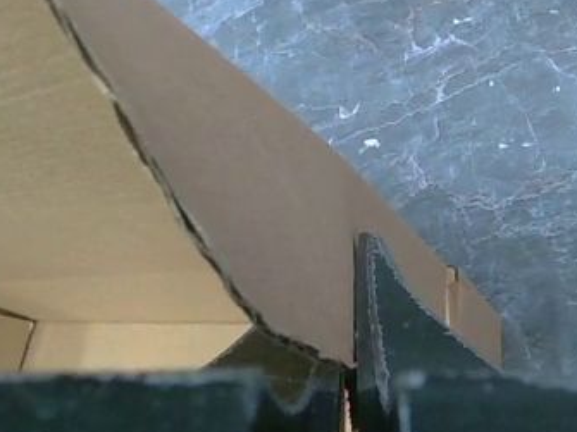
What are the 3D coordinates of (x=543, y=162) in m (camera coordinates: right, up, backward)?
(0.107, 0.022, -0.273)

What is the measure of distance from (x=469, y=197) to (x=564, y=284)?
55 mm

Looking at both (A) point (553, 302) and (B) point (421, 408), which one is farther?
(A) point (553, 302)

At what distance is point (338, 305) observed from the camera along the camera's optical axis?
102 millimetres

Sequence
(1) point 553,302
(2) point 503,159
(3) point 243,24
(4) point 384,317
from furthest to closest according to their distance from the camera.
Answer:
(3) point 243,24 > (2) point 503,159 > (1) point 553,302 > (4) point 384,317

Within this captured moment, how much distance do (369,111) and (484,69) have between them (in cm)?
5.9

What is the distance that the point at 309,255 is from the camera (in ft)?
0.356

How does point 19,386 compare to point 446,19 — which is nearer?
point 19,386

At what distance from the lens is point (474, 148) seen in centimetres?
29.1

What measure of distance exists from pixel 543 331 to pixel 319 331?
188mm

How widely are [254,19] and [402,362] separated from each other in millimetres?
340

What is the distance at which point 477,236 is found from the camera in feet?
0.910

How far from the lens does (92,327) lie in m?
0.345

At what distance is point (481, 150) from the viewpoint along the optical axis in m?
0.290

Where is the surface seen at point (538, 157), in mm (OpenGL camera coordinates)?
(106, 25, -275)

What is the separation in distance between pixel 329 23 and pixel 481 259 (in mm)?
162

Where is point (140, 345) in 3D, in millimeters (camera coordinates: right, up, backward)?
(-68, -59, -327)

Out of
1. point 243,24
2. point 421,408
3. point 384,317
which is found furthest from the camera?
point 243,24

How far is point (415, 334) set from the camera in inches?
3.54

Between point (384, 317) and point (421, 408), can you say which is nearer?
point (421, 408)

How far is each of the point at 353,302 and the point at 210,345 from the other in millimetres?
214

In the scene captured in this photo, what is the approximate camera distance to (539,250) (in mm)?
262

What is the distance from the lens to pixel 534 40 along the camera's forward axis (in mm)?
295
